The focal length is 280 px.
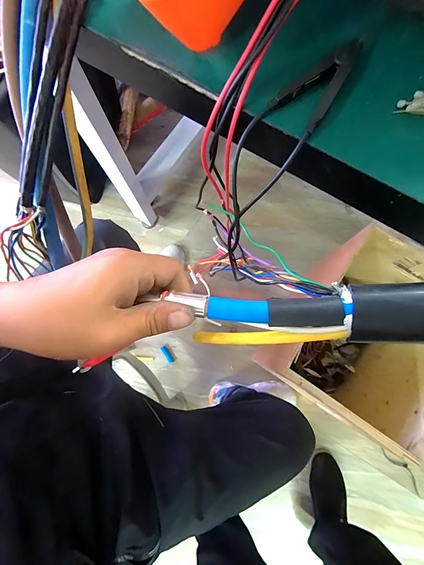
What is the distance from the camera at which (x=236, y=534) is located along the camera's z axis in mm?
657

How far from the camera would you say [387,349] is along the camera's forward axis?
0.75 m

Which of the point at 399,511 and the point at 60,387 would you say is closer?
the point at 60,387

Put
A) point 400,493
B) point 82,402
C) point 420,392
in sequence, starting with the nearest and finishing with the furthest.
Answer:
point 82,402 < point 420,392 < point 400,493

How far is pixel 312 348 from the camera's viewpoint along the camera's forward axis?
2.731ft

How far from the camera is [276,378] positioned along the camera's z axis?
93.9 cm

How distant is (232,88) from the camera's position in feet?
0.64

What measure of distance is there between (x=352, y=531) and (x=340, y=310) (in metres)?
0.82

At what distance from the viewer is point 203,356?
0.98m

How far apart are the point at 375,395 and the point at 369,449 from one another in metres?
0.36

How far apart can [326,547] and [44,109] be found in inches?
41.63

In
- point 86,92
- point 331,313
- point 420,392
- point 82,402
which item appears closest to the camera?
point 331,313

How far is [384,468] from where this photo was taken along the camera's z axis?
0.90 meters

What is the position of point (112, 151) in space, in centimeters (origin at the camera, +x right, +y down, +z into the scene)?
(-24.3, -32.2, 68.5)

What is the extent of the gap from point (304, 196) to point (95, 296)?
108.7 centimetres

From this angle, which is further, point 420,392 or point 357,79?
point 420,392

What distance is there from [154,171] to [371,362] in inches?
34.46

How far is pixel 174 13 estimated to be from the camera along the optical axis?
0.17m

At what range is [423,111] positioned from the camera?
19.3 cm

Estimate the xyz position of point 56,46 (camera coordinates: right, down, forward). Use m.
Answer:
(-0.119, -0.181, 0.213)

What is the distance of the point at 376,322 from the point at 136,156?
1234mm

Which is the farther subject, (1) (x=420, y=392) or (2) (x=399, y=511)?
(2) (x=399, y=511)

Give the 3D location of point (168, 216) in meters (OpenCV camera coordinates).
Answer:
(-0.166, -0.255, 1.076)
